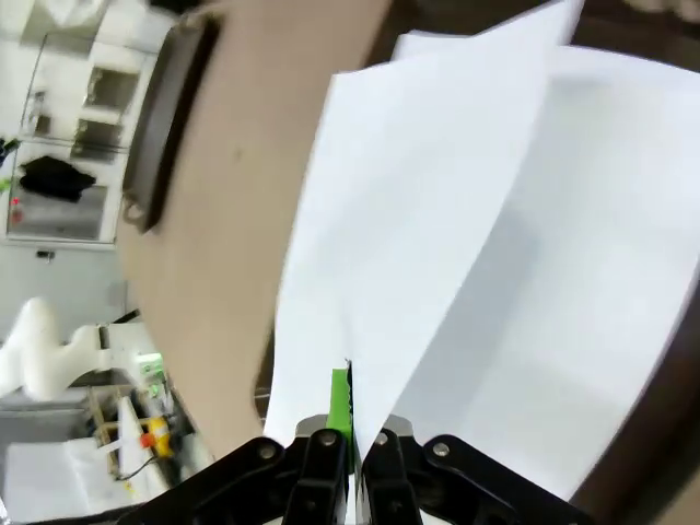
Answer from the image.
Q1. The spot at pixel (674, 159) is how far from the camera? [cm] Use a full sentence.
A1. The spot at pixel (674, 159) sits 13.6 cm from the camera.

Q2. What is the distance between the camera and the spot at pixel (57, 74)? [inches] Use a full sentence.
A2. The spot at pixel (57, 74) appears at a camera distance of 110.5 in.

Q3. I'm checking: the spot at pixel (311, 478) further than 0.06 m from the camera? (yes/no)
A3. Yes.

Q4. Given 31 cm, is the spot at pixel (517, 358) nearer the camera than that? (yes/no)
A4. Yes.

